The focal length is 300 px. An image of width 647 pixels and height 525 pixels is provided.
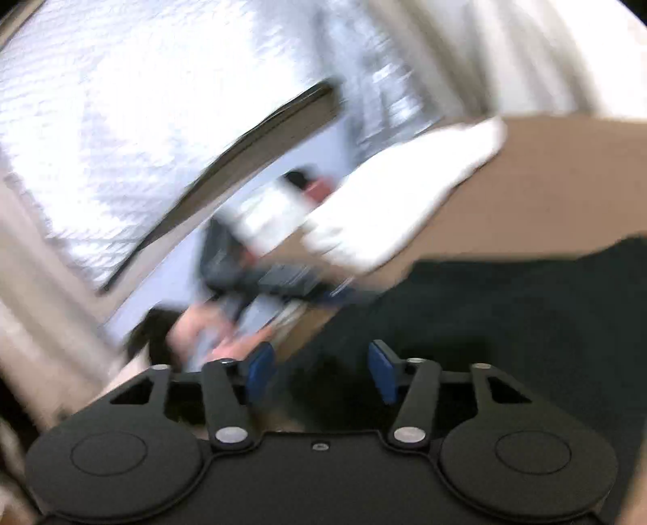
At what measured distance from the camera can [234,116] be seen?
0.843 meters

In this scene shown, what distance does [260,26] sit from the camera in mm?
736

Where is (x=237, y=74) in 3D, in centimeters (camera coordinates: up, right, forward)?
(66.4, -24.8, 78.4)

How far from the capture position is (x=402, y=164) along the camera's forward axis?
1.802 ft

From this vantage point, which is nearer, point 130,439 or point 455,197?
point 130,439

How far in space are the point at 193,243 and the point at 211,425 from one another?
1.043 m

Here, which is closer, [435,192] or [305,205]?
[435,192]

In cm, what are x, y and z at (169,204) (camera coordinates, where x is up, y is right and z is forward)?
(26.3, -48.6, 91.5)

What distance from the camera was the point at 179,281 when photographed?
103.9cm

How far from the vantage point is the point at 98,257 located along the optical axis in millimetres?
917

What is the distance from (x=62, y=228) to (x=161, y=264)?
435 millimetres

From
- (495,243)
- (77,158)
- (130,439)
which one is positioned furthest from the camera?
(77,158)

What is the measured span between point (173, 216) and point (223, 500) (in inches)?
41.88

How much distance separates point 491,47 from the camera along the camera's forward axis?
0.578 metres

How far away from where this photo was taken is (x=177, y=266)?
1021 mm

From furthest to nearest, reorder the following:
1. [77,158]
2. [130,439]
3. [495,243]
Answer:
[77,158] → [495,243] → [130,439]

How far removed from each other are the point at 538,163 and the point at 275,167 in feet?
2.732

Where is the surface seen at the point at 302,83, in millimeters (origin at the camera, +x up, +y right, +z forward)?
(653, -45, 847)

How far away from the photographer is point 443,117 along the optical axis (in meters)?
1.016

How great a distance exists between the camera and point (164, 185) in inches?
34.79

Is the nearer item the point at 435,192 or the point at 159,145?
the point at 435,192

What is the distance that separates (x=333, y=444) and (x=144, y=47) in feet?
3.754

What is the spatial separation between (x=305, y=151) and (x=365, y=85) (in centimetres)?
35.2
